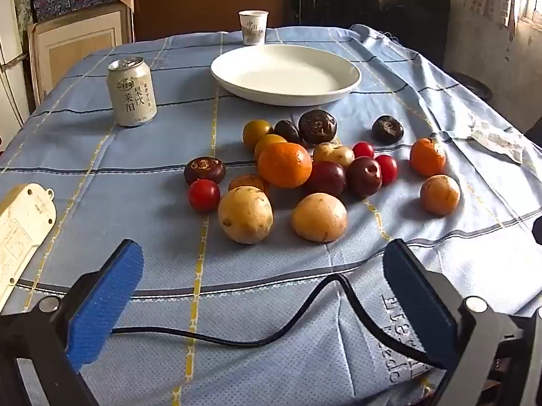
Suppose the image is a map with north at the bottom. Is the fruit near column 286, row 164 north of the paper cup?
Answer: yes
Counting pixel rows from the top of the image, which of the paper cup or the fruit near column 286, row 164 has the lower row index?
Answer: the paper cup
